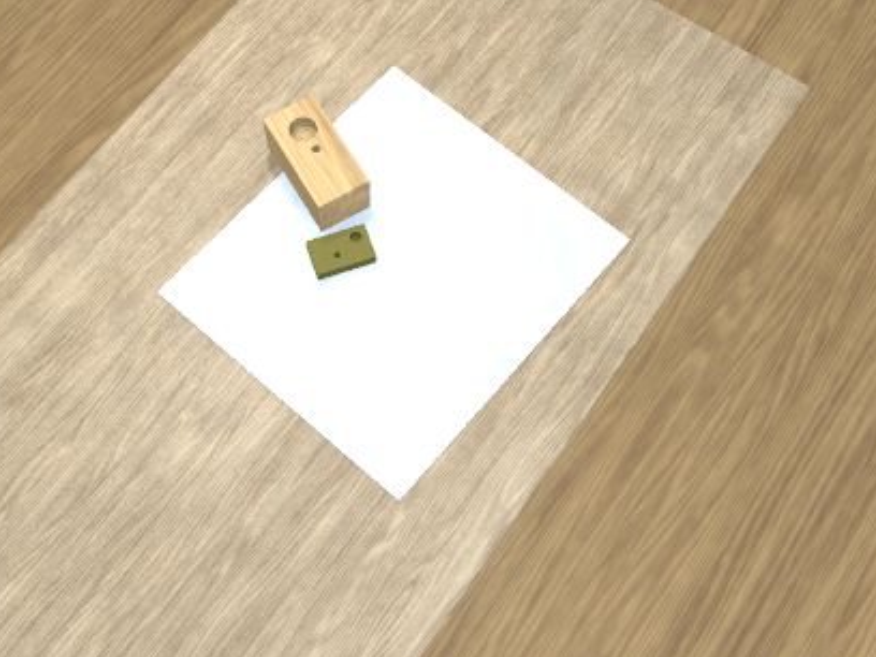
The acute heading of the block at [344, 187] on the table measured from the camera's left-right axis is 59 deg.
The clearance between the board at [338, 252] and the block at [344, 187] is 1.3 centimeters.
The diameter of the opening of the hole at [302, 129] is 3.3 centimeters.
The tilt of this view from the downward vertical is 22 deg.
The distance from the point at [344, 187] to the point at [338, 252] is 7.3 centimeters.
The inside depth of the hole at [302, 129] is 1.8 centimeters.
